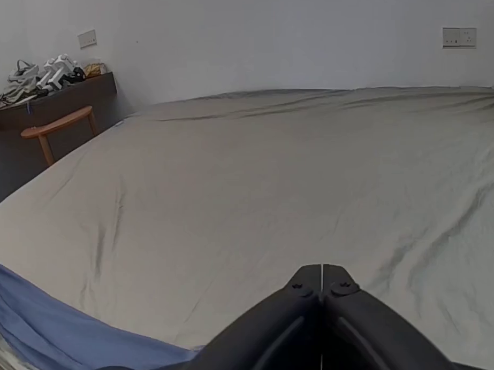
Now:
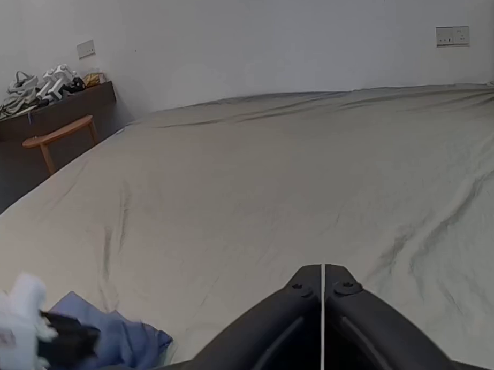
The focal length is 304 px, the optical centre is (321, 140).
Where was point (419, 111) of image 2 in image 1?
[423, 114]
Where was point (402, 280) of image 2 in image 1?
[400, 295]
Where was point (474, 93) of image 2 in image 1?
[479, 96]
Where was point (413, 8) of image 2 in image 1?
[420, 8]
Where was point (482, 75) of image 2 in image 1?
[488, 78]
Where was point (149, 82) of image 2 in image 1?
[150, 74]
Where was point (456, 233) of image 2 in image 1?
[457, 246]
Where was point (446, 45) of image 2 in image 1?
[452, 46]
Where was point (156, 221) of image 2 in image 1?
[151, 220]
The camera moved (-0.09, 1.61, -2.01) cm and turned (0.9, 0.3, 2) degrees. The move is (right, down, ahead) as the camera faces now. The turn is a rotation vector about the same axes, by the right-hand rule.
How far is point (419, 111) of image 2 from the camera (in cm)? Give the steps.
In image 1: (423, 114)
Lens distortion: small
Without the rotation = (423, 114) rotated by (-0.9, -0.3, -2) degrees = (420, 115)
Parallax in y = 115 - 111 = 4 px, too small to triangulate
Estimated depth ≈ 110.2 cm
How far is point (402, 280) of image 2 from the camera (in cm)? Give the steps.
In image 1: (400, 295)
Lens distortion: too large to triangulate
Estimated depth ≈ 41.1 cm
